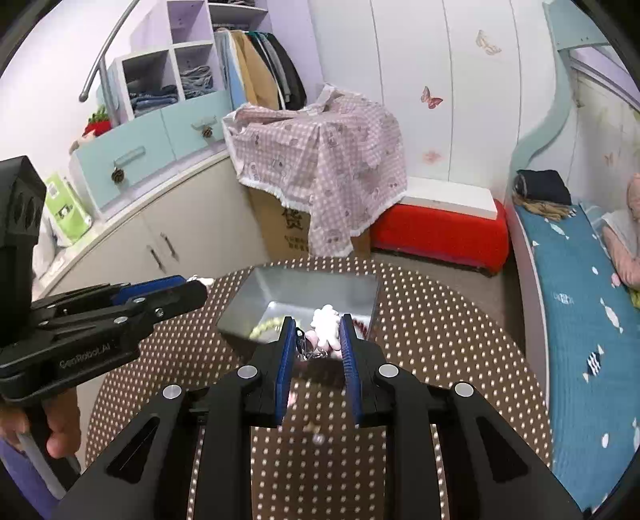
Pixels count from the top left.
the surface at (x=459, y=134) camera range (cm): 106
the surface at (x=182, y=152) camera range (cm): 84
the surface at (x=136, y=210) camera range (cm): 66
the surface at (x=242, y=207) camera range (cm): 109
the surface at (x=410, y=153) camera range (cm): 129
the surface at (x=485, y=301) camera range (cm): 104
